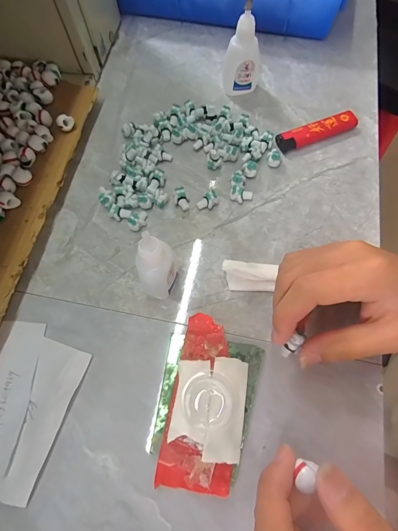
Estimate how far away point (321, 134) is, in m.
0.274
